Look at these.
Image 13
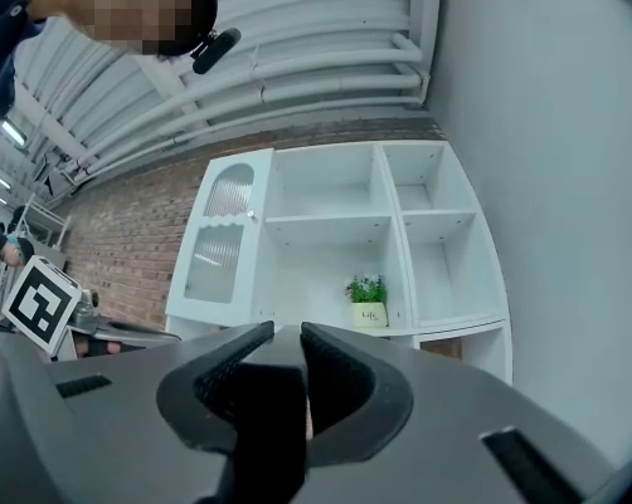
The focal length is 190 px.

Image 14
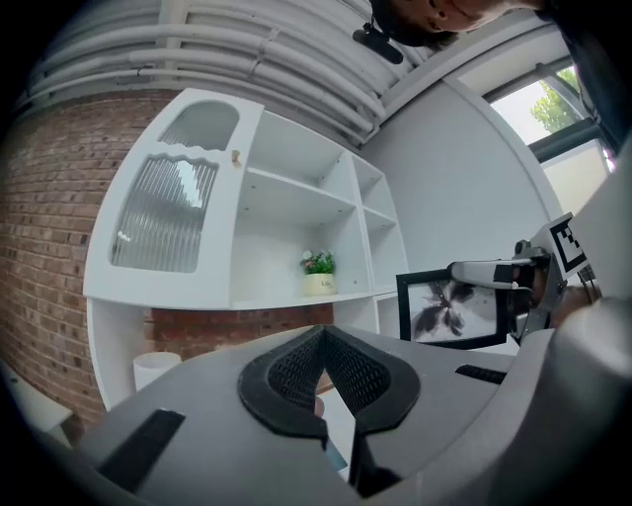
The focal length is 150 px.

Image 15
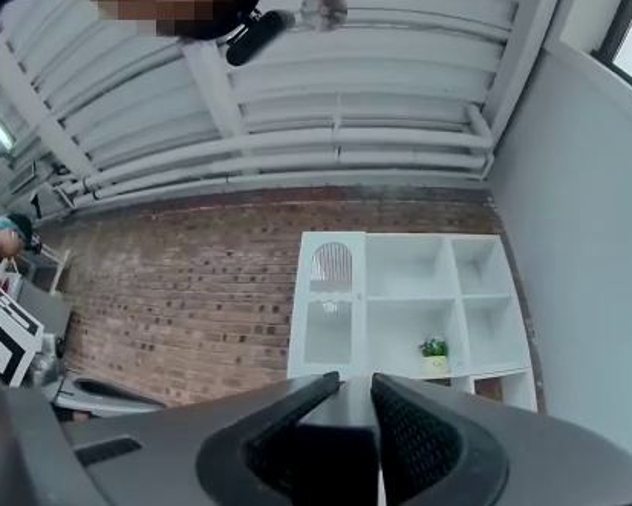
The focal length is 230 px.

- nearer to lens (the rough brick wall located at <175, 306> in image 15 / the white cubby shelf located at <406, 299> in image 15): white cubby shelf
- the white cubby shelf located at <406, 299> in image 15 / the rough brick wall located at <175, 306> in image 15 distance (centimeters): 142.3
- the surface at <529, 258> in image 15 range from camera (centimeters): 103.3
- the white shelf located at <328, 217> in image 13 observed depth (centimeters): 56.0
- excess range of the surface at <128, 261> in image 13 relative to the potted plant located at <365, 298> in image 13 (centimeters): 35.1
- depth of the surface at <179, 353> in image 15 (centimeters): 127.4
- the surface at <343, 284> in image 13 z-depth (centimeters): 71.9
